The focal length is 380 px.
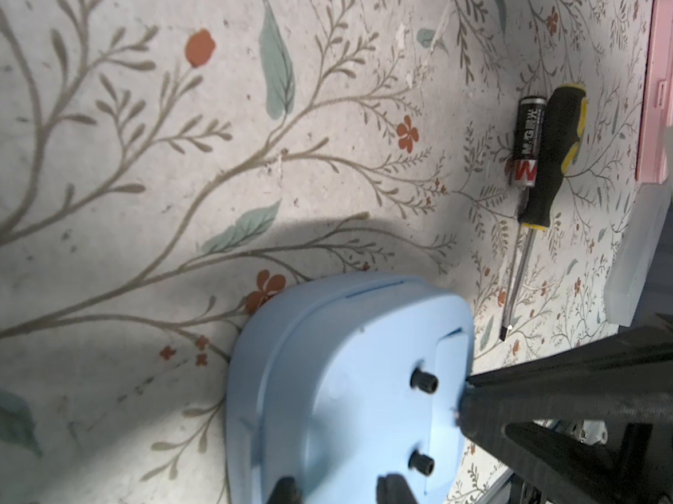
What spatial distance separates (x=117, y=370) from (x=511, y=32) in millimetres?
230

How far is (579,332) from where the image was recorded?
1.334 ft

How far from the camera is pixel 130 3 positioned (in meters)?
0.087

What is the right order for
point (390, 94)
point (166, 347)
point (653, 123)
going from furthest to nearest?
1. point (653, 123)
2. point (390, 94)
3. point (166, 347)

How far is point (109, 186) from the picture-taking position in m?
0.088

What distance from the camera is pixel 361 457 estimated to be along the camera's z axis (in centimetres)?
10.6

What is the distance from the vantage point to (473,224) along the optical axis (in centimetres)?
21.0

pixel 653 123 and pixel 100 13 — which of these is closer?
pixel 100 13

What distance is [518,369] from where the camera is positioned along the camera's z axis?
0.441 ft

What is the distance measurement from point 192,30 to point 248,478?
0.363 ft

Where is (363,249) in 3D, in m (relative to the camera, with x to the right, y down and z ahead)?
(0.010, 0.000, 0.151)

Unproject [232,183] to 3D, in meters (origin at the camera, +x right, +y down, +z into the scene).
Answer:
(-0.029, -0.018, 0.109)

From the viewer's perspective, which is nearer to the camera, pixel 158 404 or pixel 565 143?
pixel 158 404

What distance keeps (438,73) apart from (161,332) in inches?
5.70

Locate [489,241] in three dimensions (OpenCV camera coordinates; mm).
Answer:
(89, -5, 226)

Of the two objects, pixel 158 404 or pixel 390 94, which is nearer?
pixel 158 404

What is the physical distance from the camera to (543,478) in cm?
12.6

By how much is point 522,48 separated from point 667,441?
193mm

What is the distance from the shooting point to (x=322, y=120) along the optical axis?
5.06 inches

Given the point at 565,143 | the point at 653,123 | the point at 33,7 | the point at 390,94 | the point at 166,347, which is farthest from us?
the point at 653,123

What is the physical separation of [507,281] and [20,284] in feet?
0.821

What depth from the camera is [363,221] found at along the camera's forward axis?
14.9 cm

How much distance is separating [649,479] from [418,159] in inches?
5.17
